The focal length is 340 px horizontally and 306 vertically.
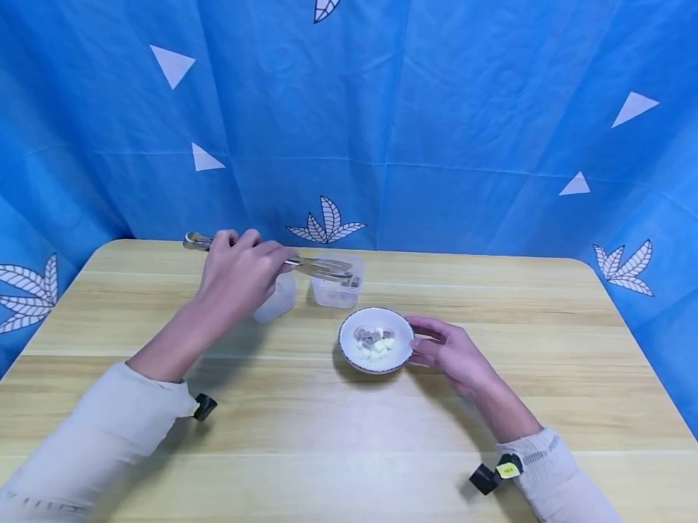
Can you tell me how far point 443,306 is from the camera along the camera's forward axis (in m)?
0.622

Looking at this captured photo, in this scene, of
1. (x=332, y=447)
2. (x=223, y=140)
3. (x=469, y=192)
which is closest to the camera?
(x=332, y=447)

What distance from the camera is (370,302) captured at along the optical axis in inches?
24.52

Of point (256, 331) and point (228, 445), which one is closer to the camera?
point (228, 445)

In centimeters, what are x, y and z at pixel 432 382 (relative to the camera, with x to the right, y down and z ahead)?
(13.3, 21.1, 53.3)

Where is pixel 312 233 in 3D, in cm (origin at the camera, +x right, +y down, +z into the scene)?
(-7.2, -6.1, 68.1)

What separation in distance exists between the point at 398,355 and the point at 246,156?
0.414 m

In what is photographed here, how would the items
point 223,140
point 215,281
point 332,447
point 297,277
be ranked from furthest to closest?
point 297,277
point 223,140
point 332,447
point 215,281

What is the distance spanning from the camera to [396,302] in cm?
62.6

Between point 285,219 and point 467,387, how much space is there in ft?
1.451

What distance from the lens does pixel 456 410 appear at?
1.640 ft

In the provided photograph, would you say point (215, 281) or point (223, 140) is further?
point (223, 140)

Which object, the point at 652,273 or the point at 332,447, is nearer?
the point at 332,447

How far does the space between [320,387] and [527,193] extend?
0.503m

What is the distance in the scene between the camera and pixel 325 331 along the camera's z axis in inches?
22.96

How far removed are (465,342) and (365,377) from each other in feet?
0.551

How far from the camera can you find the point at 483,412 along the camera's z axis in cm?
42.8

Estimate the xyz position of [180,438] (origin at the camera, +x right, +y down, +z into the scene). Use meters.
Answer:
(-0.219, 0.257, 0.464)

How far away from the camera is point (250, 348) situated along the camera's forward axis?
0.554 metres

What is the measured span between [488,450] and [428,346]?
0.182m

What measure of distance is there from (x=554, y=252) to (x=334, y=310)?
480mm

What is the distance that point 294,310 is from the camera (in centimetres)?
60.8

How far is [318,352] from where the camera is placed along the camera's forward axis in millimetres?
557
